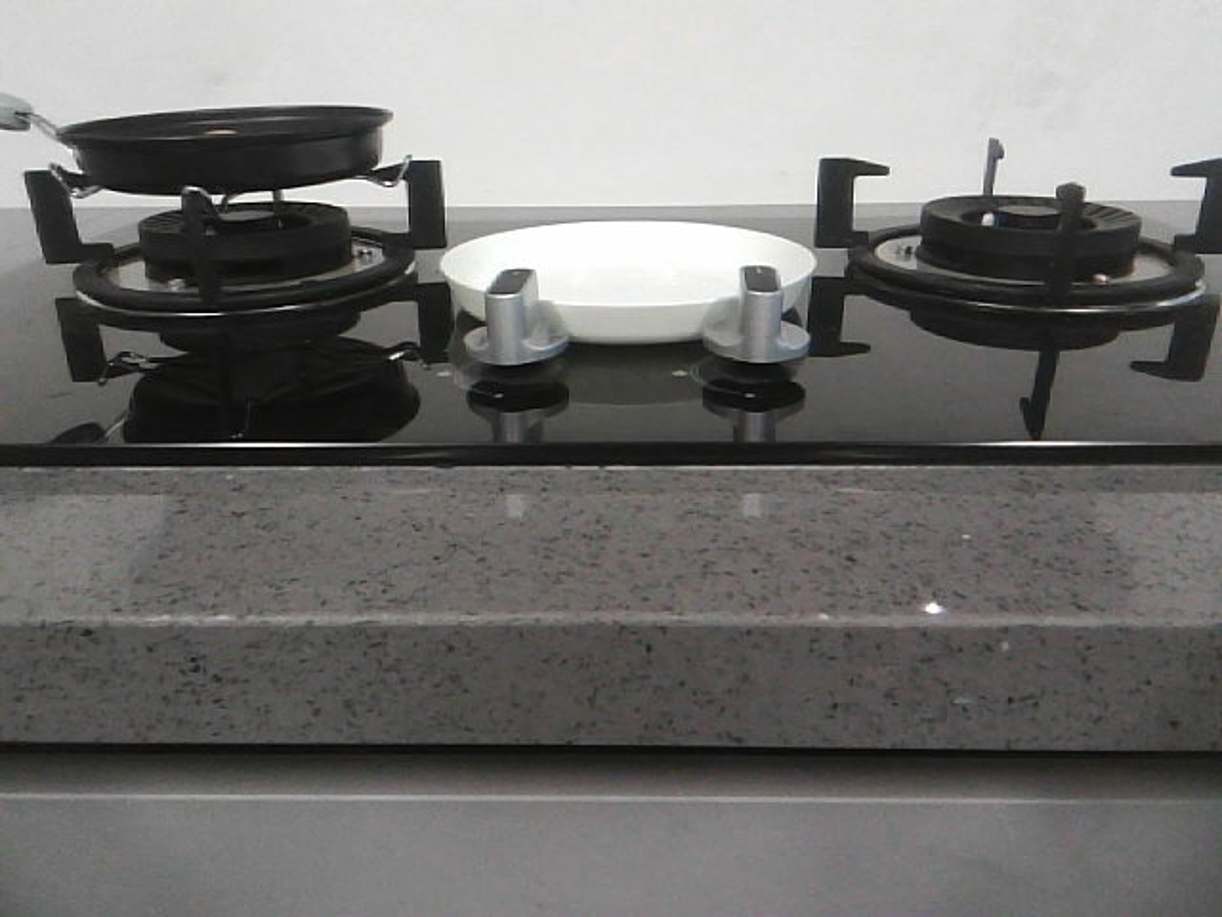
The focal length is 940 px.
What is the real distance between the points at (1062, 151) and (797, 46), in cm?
23.5
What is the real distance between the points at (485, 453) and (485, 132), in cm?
52.9
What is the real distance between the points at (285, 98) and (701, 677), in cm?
69.4
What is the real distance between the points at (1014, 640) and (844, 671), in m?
0.04
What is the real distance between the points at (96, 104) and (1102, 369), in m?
0.88
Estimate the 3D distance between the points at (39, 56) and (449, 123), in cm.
33.3
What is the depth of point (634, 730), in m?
0.24
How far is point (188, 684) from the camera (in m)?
0.24
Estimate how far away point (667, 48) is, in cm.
74.3
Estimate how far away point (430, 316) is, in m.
0.55
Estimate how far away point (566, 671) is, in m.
0.24
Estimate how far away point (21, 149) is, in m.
0.78
